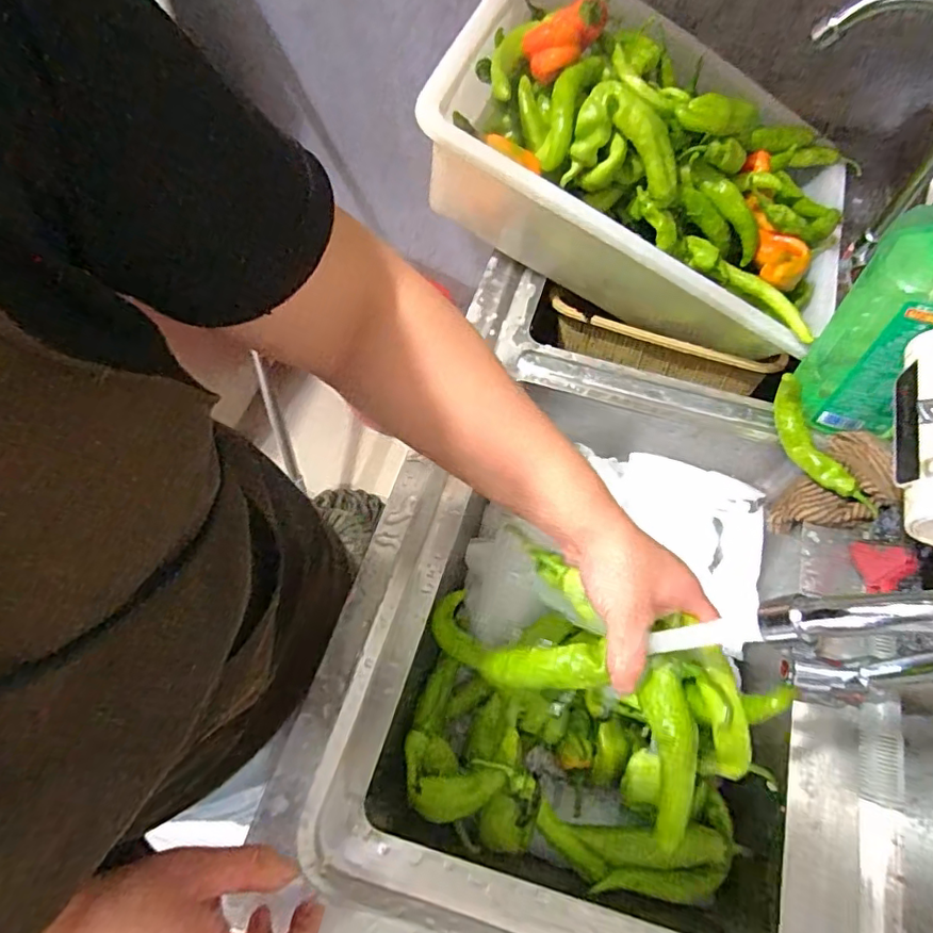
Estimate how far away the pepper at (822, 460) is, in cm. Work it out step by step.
Endpoints: (782, 377), (871, 519)
True span ≈ 15.7 cm
Span in the image = √((871 − 782)² + (519 − 377)²) = 168 px
Focal length ≈ 600 px
Depth = focal length × true span / span in the image = 600 × 15.7 / 168 = 56.1 cm
